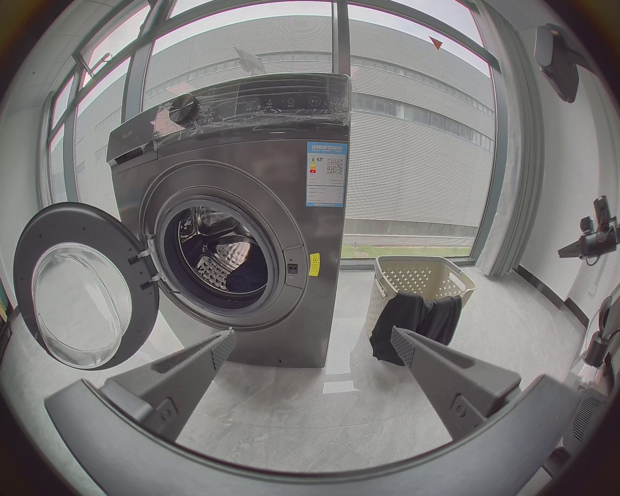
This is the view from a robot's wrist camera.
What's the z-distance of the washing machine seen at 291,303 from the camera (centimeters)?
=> 40.2
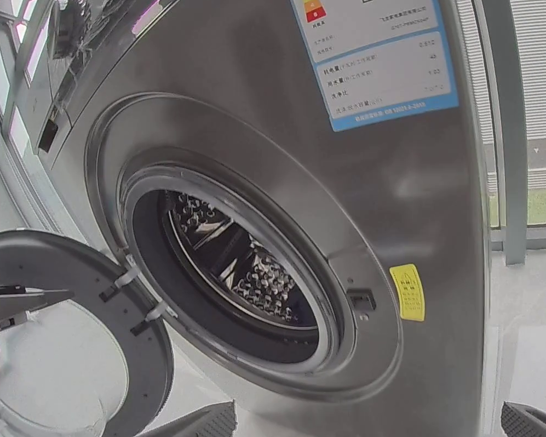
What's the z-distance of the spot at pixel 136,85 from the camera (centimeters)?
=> 22.6
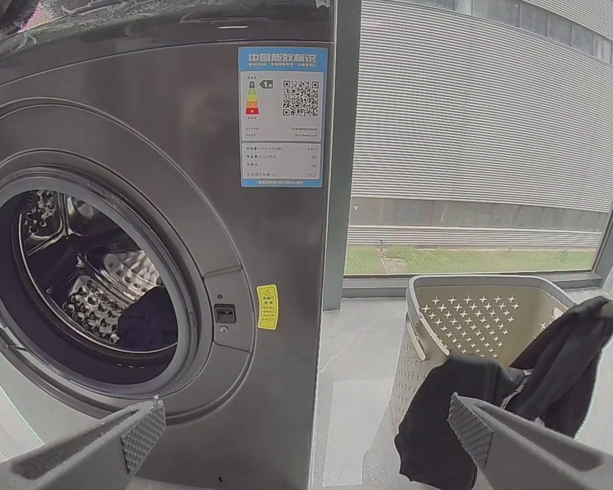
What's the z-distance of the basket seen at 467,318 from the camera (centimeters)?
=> 65.7
